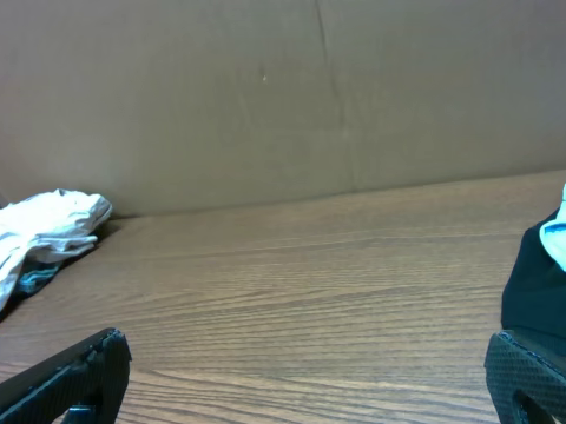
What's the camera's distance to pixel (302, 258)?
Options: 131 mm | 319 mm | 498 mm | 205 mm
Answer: 498 mm
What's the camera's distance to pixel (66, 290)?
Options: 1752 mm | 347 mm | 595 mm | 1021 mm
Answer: 595 mm
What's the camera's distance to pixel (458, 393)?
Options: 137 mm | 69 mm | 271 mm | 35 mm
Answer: 271 mm
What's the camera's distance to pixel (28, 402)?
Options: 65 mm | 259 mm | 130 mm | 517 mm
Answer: 65 mm
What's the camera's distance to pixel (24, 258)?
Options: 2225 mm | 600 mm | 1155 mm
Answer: 600 mm
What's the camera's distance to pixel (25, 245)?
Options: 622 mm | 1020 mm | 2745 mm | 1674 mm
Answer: 622 mm
